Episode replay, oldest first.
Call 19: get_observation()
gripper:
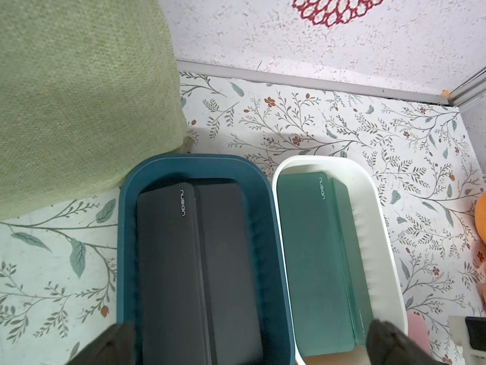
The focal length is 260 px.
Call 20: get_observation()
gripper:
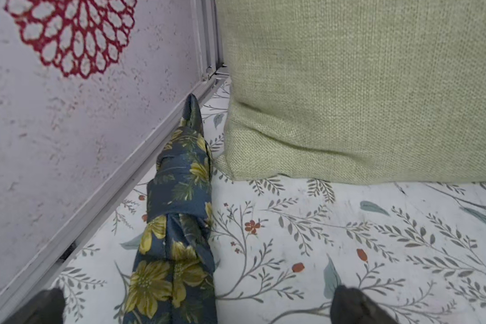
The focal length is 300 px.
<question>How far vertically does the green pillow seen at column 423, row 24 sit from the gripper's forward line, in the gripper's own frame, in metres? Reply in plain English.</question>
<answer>Shift 0.065 m up to line up.</answer>
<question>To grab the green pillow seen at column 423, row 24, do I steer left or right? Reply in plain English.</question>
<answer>Should be right.</answer>
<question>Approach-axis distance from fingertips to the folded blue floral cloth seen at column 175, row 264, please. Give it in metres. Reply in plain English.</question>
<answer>About 0.100 m along the axis.</answer>
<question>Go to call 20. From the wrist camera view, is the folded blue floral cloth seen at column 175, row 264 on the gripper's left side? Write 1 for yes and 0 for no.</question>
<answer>1</answer>
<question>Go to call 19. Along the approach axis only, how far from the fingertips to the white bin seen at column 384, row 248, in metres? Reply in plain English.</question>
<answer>The white bin seen at column 384, row 248 is 0.213 m ahead.</answer>
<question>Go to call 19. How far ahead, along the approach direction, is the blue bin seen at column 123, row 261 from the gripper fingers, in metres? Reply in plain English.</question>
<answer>0.126 m along the approach axis.</answer>
